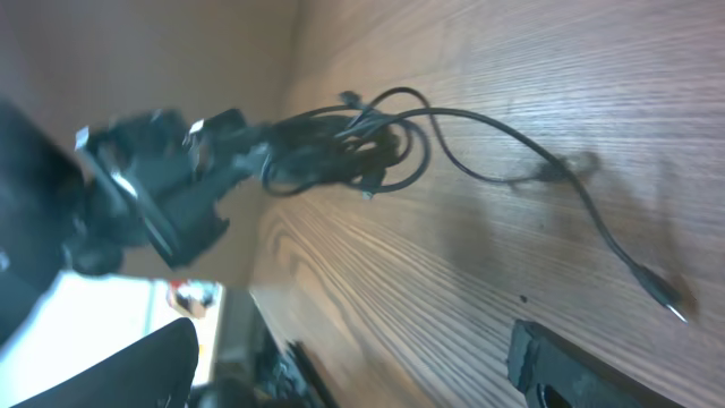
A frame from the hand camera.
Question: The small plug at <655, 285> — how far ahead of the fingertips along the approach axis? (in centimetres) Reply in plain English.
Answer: 7.8cm ahead.

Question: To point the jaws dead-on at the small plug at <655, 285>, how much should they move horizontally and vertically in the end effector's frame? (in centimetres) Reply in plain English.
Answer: Shift 14.8cm right and 4.2cm down.

